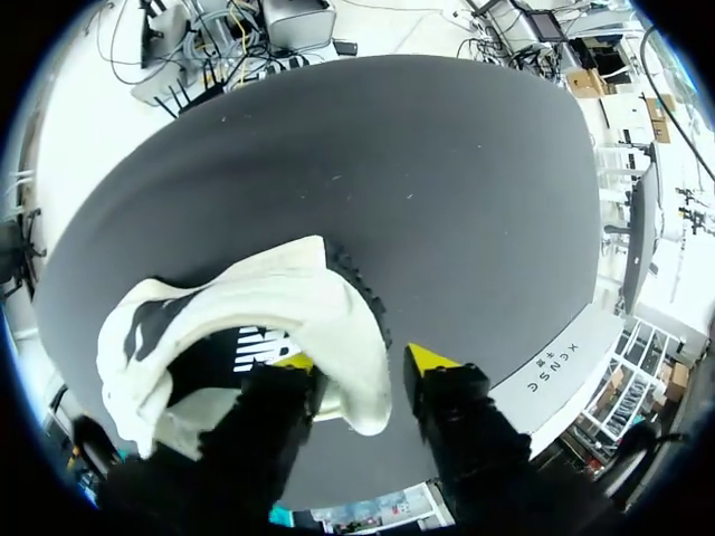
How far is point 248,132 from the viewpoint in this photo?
135 millimetres

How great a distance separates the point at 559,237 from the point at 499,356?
0.576ft

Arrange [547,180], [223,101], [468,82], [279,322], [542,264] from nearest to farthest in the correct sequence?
[279,322]
[223,101]
[468,82]
[547,180]
[542,264]

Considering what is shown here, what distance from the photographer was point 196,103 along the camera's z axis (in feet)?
0.38

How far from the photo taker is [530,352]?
27.0cm

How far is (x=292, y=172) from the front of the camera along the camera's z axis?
0.15 meters

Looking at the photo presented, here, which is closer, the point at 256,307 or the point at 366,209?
the point at 256,307

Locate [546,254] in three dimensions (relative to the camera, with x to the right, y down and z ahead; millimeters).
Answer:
(228, -11, 226)

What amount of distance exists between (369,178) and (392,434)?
0.989 ft

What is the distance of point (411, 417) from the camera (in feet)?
0.79

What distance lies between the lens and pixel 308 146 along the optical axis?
0.487 ft

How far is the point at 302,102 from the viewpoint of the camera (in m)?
0.14

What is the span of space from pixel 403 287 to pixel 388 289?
0.01 metres

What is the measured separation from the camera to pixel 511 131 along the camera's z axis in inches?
7.00

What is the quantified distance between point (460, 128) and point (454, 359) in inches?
9.03

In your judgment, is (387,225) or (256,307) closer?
(256,307)

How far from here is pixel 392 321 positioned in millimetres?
197

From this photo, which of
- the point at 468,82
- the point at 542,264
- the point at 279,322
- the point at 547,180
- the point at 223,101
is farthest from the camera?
the point at 542,264

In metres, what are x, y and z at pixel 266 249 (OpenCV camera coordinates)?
(-0.070, -0.010, 0.160)

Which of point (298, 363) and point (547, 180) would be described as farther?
point (547, 180)

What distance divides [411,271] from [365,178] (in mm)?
83

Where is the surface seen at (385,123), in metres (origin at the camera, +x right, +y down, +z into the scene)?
(0.018, -0.105, 0.155)
